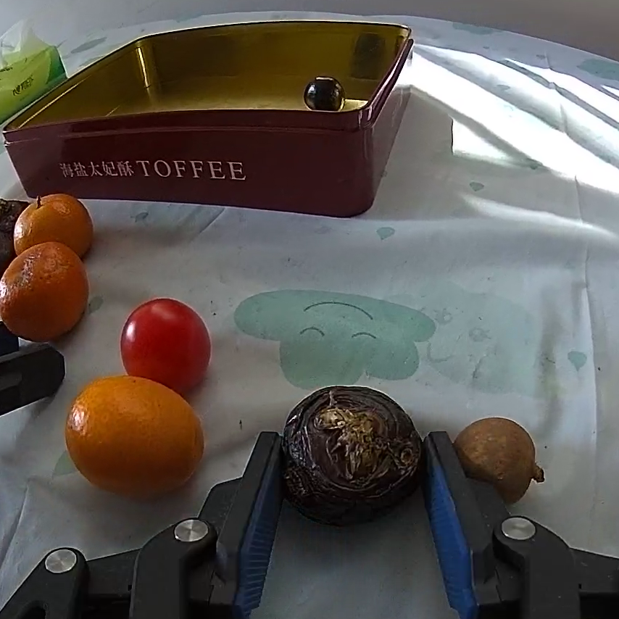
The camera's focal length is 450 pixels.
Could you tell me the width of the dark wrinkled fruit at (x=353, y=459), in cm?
3.4 centimeters
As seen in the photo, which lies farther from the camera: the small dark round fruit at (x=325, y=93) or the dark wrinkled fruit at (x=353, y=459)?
the small dark round fruit
